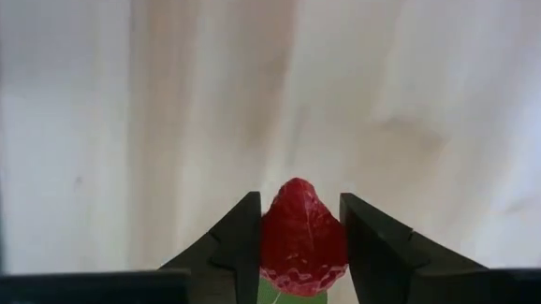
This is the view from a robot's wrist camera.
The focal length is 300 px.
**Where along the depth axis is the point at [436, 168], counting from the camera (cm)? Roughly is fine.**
It's about 16 cm away.

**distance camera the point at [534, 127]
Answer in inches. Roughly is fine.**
I'd say 6 in.

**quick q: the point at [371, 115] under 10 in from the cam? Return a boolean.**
True

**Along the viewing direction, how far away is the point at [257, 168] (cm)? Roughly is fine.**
Approximately 16 cm.

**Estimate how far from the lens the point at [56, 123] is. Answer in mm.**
I'd say 156 mm.

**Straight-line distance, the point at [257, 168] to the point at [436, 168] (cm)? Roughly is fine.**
Straight line: 10 cm.

